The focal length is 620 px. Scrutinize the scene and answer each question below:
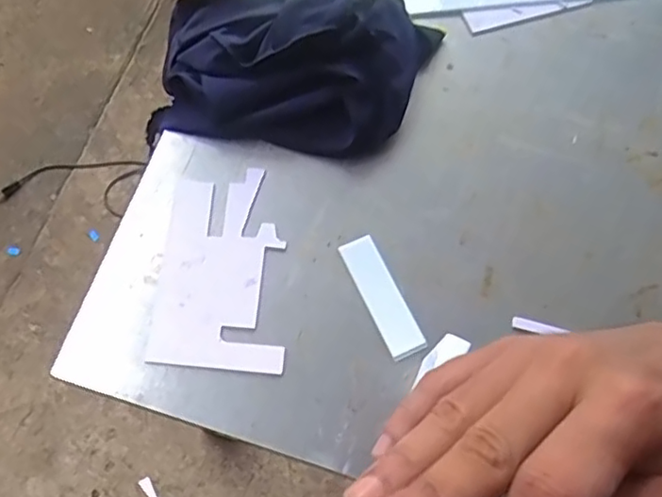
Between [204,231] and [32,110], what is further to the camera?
[32,110]

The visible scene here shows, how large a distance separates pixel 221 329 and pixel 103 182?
1.095m

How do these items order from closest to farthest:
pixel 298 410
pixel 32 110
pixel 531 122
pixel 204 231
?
pixel 298 410 → pixel 204 231 → pixel 531 122 → pixel 32 110

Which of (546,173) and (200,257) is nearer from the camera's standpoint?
(200,257)

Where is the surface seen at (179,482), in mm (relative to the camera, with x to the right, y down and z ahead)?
(-324, 501, 1318)

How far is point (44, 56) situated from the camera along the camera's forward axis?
1797 mm

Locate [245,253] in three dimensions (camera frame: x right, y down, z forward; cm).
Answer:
(-9.4, 0.5, 68.3)

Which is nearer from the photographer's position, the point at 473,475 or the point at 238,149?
the point at 473,475

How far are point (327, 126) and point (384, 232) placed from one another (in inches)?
5.55

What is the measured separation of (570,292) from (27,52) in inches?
67.33

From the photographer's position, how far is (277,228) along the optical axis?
2.281ft

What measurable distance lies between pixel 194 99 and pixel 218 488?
89.3 centimetres

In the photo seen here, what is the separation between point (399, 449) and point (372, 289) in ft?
1.509

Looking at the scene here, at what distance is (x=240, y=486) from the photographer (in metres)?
1.307

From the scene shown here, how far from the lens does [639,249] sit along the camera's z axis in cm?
71.7

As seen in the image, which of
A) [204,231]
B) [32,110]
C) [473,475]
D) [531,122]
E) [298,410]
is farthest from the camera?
[32,110]

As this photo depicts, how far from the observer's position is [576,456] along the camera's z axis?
7.61 inches

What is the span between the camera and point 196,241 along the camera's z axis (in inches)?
26.98

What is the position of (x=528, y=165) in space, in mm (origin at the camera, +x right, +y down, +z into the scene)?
(237, -100, 756)

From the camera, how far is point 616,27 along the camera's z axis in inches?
33.00

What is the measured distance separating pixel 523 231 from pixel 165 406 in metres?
0.440

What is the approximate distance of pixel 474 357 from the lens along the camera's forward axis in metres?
0.251

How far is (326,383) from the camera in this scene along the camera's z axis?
2.101ft
